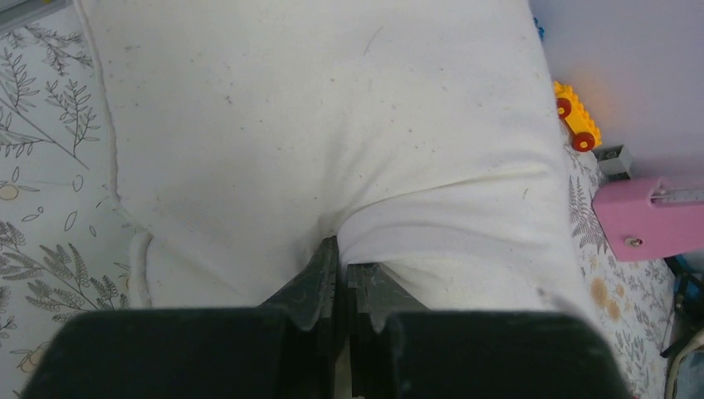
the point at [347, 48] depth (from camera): 0.15 meters.
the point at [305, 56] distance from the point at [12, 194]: 0.20 meters.
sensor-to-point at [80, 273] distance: 0.22 meters.
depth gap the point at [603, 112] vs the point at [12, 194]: 0.31 meters.
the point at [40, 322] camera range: 0.21 meters.
